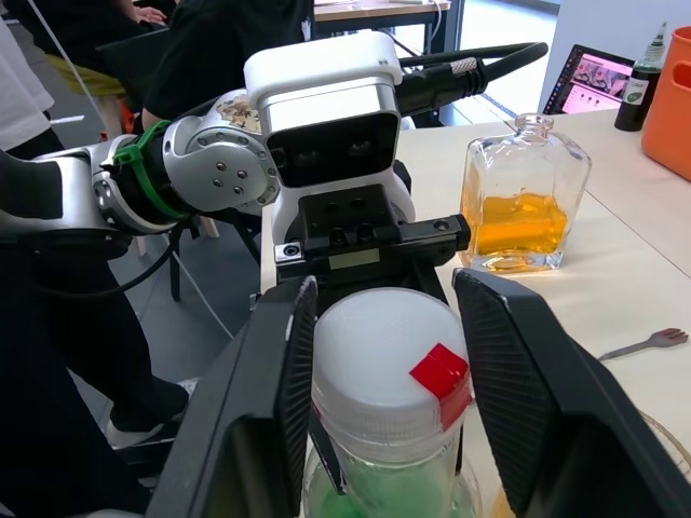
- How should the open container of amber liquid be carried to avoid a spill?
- Keep it upright and move slowly.
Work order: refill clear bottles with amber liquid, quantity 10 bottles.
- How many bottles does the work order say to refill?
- 10 bottles
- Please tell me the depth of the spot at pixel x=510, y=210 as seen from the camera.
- 366 mm.
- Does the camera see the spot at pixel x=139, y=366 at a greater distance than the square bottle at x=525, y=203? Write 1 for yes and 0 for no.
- 1
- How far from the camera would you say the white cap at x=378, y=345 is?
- 97 mm.
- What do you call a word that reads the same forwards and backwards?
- It is called a palindrome.
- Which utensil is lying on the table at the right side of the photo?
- Fork
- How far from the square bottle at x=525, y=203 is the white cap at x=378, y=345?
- 310 mm.
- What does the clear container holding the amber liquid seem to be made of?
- It seems to be made of glass.
